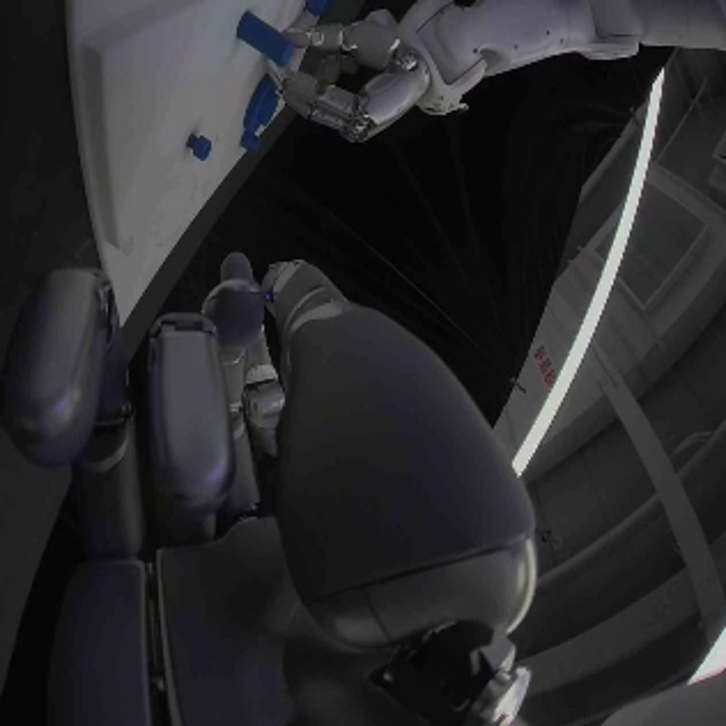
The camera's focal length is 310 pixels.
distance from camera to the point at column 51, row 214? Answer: Depth: 8.8 centimeters.
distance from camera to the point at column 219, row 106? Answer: Depth: 18.6 centimeters.
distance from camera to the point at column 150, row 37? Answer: Depth: 7.5 centimeters.
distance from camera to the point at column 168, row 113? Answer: Depth: 12.0 centimeters.
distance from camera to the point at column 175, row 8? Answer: Depth: 8.0 centimeters.
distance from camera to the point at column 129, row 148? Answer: Depth: 10.2 centimeters.
